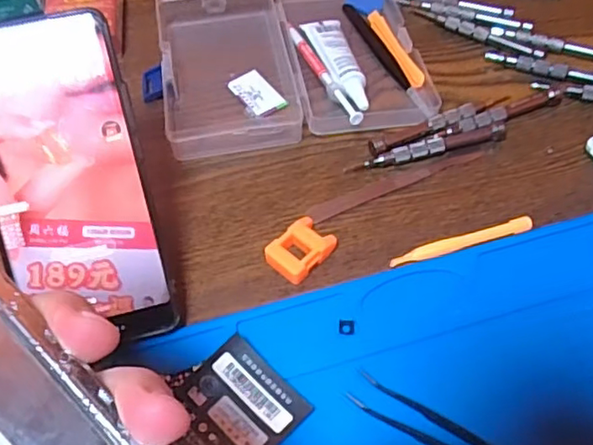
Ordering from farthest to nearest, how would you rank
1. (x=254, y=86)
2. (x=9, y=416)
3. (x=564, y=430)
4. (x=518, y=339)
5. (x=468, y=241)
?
1. (x=254, y=86)
2. (x=468, y=241)
3. (x=518, y=339)
4. (x=564, y=430)
5. (x=9, y=416)

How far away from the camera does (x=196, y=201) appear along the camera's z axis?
36.4 cm

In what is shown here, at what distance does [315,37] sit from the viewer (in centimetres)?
42.6

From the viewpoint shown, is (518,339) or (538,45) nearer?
(518,339)

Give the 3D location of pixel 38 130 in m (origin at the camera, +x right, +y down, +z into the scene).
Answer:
(-0.124, -0.044, 0.292)

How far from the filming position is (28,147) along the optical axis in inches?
11.50

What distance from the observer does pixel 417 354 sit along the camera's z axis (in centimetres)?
30.0

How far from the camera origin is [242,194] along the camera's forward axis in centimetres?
36.7

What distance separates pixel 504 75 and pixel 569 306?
18.0 cm

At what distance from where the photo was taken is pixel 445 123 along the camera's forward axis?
1.264 feet

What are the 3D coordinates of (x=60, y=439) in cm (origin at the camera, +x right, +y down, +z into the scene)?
(-6.0, 5.6, 15.5)

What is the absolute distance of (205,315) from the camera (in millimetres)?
320

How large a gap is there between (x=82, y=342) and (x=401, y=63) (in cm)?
31.9

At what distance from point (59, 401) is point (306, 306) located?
0.173 meters

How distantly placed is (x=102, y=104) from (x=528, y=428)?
252mm

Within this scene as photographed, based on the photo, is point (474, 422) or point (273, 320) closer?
point (474, 422)

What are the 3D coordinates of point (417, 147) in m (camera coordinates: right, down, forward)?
(0.074, -0.046, 0.372)

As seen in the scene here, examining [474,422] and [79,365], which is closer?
[79,365]

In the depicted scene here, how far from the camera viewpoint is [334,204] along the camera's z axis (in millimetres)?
359

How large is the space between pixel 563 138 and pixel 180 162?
0.243 metres

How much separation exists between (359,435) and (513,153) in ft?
0.666

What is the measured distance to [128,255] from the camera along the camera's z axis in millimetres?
303

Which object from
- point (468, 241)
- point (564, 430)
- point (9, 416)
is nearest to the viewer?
point (9, 416)
